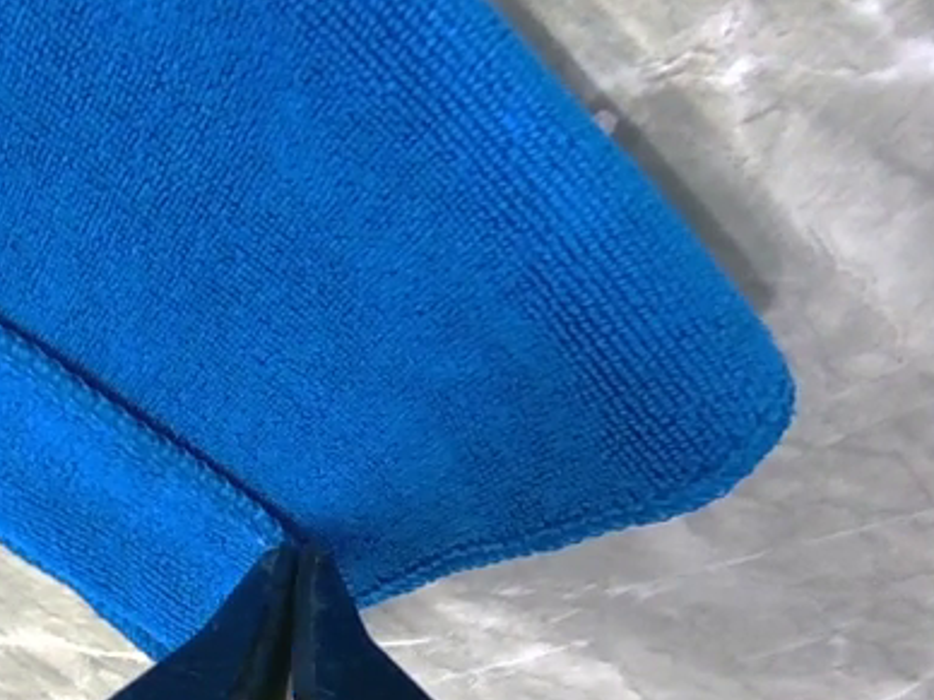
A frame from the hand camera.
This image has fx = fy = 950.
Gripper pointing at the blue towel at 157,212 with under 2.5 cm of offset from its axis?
no
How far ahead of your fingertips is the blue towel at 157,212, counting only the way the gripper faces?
That'd be 0.7 in.
